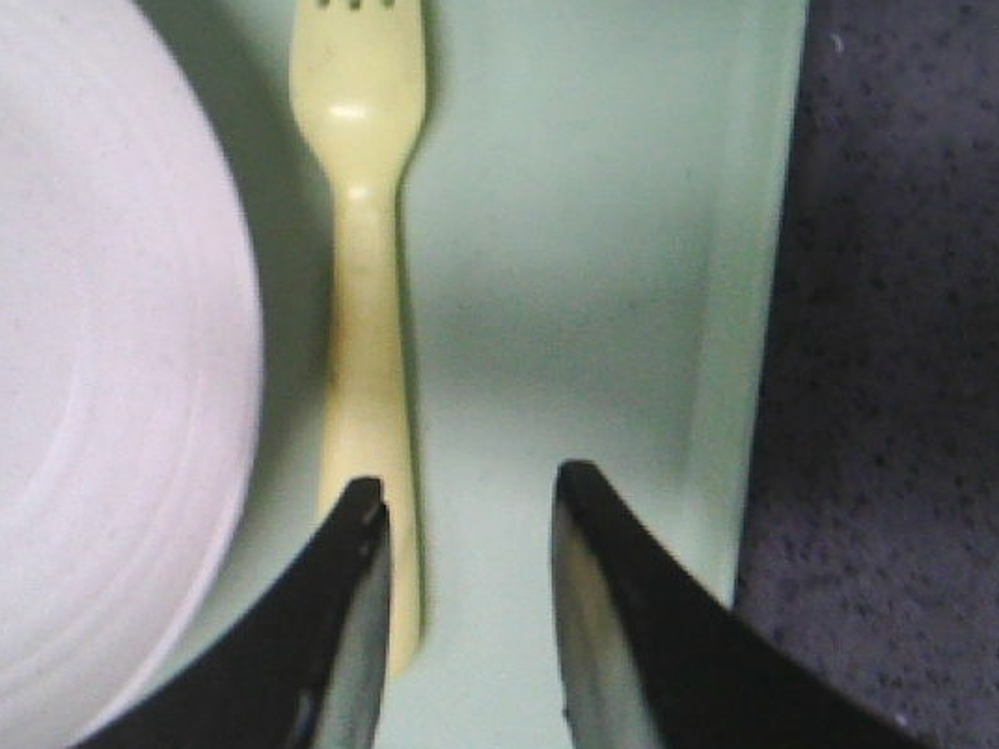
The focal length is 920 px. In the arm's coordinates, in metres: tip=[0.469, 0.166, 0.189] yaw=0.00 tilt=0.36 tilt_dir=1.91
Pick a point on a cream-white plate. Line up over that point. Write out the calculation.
Cream-white plate: pixel (68, 310)
Going straight down, the gripper lands at: (530, 441)
Error right in the picture: about -0.091 m
Error up in the picture: about 0.029 m
Picture right, in the arm's axes = (cos(yaw), sin(yaw)) = (cos(0.00), sin(0.00)) = (1.000, 0.000)
Picture up, in the arm's axes = (-sin(yaw), cos(yaw)) = (0.000, 1.000)
Move = error right * picture right + error up * picture up = -0.091 * (1.000, 0.000) + 0.029 * (0.000, 1.000) = (-0.091, 0.029) m
Target = tip + move = (0.469, 0.166) + (-0.091, 0.029) = (0.378, 0.195) m
Distance to move = sqrt((-0.091)^2 + 0.029^2) = 0.096 m
Lined up to begin with (within 0.02 m)? 0.096 >= 0.02, so no
